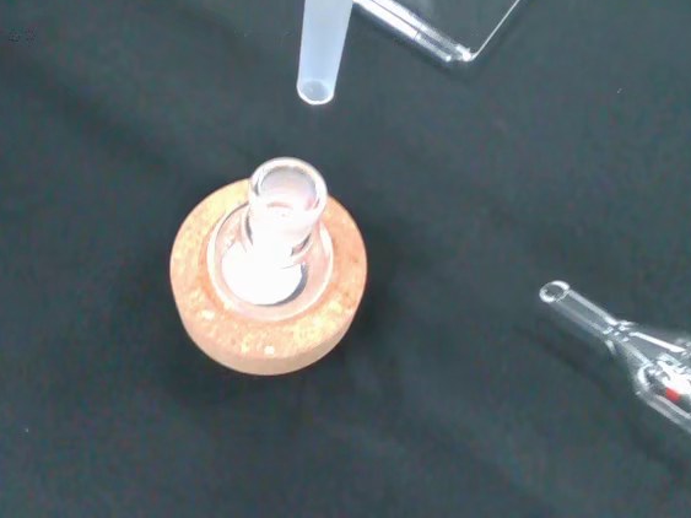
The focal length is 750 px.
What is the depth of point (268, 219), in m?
0.257
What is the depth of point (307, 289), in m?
0.305
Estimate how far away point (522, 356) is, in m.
0.341
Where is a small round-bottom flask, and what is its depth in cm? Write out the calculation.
Position in the image: (270, 259)
Edges: (187, 329), (351, 219)
Size in the image = √((351 − 187)² + (329 − 219)²) = 197 px
Physical size ≈ 8.0 cm
Distance = focal length × physical size / size in the image = 750 × 8.0 / 197 = 30.5 cm
